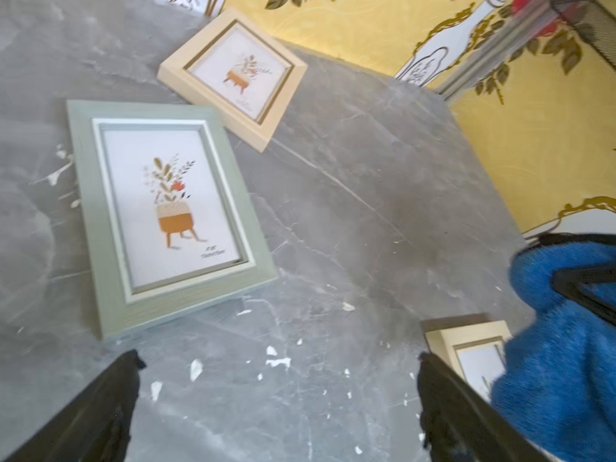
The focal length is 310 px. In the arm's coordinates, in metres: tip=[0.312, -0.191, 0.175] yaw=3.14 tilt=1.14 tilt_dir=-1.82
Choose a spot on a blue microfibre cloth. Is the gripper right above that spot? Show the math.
Blue microfibre cloth: at (576, 393)
Spot straight below the gripper: (160, 402)
Offset right in the image ~ 0.203 m
Offset up in the image ~ 0.000 m
Image right, in the arm's axes = (cos(yaw), sin(yaw)) = (cos(3.14), sin(3.14)) = (-1.000, 0.002)
Image up, in the arm's axes = (-sin(yaw), cos(yaw)) = (-0.002, -1.000)
Move = offset right * image right + offset up * image up = 0.203 * (-1.000, 0.002) + 0.000 * (-0.002, -1.000) = (-0.203, 0.000) m
Goal = tip + move = (0.312, -0.191) + (-0.203, 0.000) = (0.109, -0.191) m
Length of the move = sqrt((-0.203)**2 + 0.000**2) = 0.203 m
Lined up (within 0.02 m)? 0.203 >= 0.02, so no
